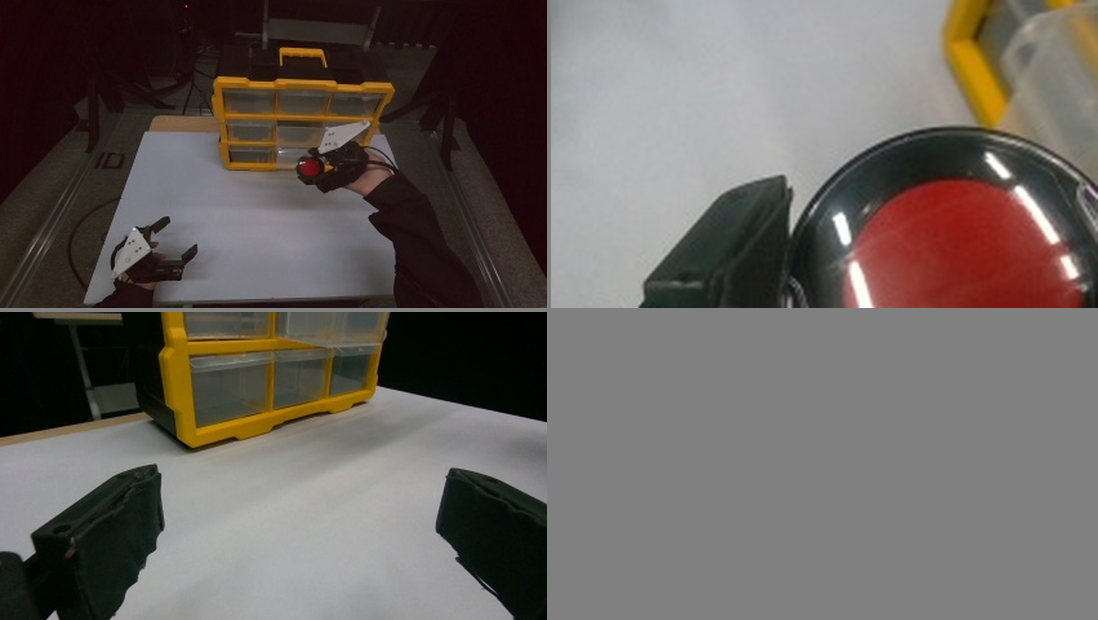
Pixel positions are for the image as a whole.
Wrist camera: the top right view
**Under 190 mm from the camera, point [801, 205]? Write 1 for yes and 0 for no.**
0

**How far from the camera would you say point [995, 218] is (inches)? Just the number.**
3.3

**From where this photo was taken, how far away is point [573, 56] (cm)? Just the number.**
37.7

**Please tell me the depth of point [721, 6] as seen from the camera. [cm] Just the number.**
40.6

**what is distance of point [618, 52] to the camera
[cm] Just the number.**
38.1

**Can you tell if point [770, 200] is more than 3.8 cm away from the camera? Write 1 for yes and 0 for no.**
1

